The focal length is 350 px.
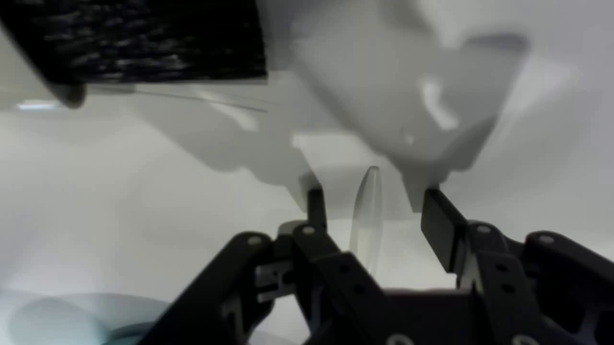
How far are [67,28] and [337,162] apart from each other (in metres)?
0.11

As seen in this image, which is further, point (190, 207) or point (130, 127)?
point (190, 207)

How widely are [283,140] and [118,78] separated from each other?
2.58 inches

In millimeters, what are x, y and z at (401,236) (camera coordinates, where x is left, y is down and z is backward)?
(-51, 35, -193)

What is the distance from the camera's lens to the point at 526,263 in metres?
0.12

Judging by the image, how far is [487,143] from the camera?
0.15 m

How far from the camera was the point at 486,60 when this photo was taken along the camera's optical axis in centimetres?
12.9

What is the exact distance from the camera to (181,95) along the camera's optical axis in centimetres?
13.8

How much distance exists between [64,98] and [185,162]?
0.180 ft

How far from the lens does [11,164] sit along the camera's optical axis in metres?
0.16

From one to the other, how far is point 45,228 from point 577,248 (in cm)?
23.9

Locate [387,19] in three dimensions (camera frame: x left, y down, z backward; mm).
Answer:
(-27, -53, -120)

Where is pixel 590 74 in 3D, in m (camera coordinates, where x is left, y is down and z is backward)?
(-0.105, -0.037, -0.132)

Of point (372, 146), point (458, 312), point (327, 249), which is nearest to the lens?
point (458, 312)

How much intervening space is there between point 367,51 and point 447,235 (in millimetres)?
78

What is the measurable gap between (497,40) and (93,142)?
0.17 metres

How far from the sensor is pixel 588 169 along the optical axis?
6.37 inches

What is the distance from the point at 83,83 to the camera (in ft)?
0.37

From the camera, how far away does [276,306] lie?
24.4 centimetres

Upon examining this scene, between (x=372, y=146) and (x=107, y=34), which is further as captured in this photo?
(x=372, y=146)

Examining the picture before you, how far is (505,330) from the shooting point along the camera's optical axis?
7.3cm

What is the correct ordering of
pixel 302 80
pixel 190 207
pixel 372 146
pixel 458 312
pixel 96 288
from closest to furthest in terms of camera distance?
pixel 458 312
pixel 302 80
pixel 372 146
pixel 190 207
pixel 96 288

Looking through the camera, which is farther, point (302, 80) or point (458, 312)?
point (302, 80)
